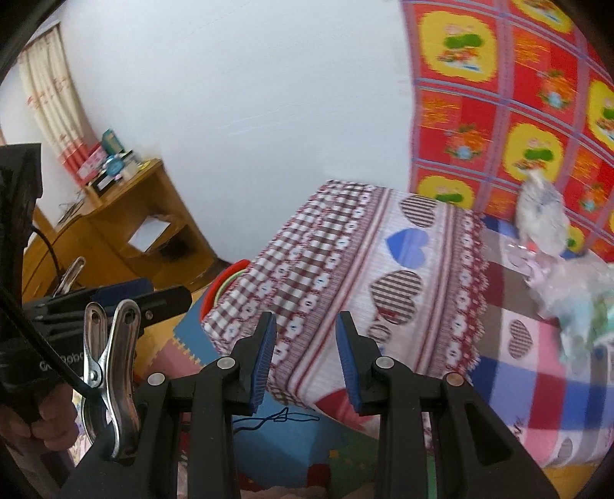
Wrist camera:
- distance from camera to the spot at pixel (x=286, y=335)?
(1) 28.2cm
(2) 6.1cm
(3) 13.1cm
- 1
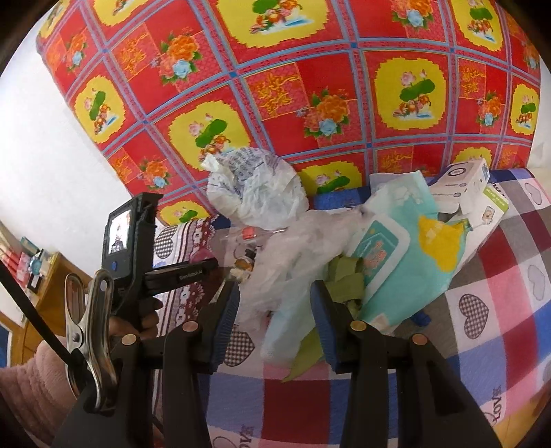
- distance from camera to the spot at pixel (x=393, y=202)?
(1) 12.7cm
(2) 18.6cm
- 2
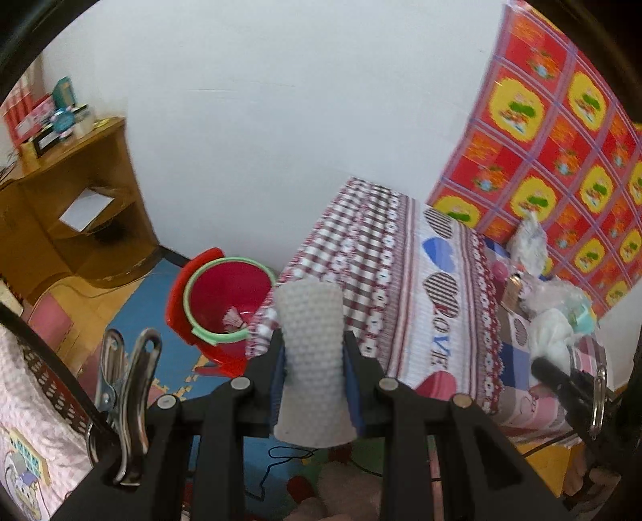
- distance from camera to the spot at pixel (x=416, y=421)?
(1) 1.9cm
(2) 6.2cm
(3) 4.2cm
(4) 2.8cm
- 2
